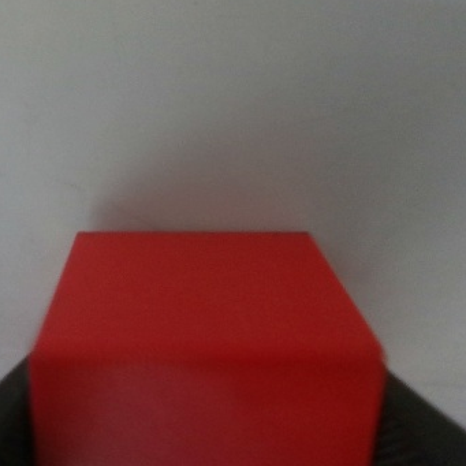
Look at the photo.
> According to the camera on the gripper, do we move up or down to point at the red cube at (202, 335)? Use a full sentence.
In the gripper's camera frame, the direction toward the red cube at (202, 335) is up.
